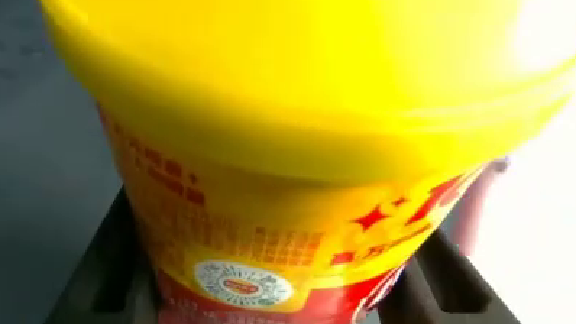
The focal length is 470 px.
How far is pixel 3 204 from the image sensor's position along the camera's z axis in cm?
25.1

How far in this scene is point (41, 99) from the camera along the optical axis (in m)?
0.300

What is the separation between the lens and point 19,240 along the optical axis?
0.792 feet

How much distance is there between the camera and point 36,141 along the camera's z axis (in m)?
0.280

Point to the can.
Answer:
[314, 109]

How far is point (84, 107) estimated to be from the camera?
30.3cm

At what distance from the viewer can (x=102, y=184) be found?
272 mm

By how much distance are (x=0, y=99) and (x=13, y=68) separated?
0.87 inches

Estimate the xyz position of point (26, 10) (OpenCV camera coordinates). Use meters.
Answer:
(-0.168, -0.098, 0.291)

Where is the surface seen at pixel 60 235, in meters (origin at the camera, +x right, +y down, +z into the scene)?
(-0.127, 0.041, 0.248)

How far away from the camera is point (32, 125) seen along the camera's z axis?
0.938 ft

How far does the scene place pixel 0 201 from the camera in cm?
25.1
